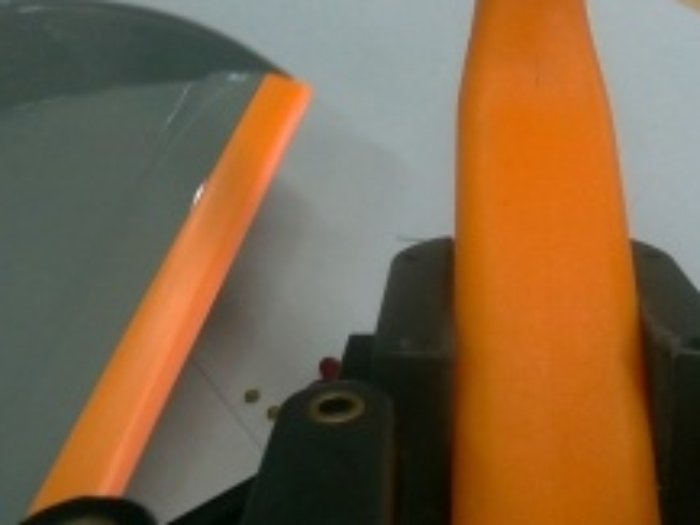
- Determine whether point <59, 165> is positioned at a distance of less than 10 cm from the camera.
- Nope.
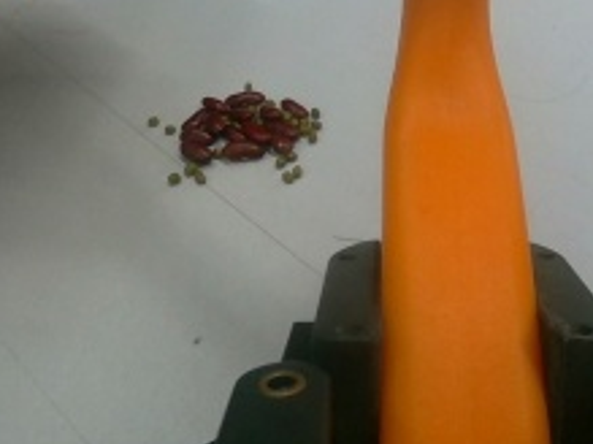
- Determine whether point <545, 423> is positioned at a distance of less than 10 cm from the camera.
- Yep.
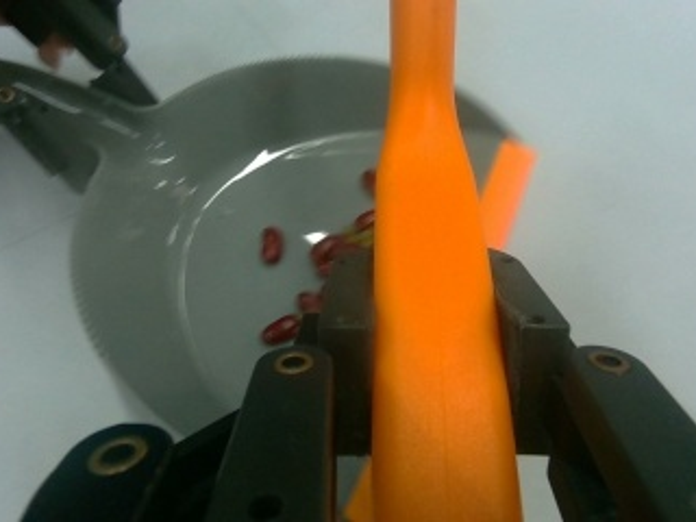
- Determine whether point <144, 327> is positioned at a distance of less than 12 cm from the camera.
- Nope.
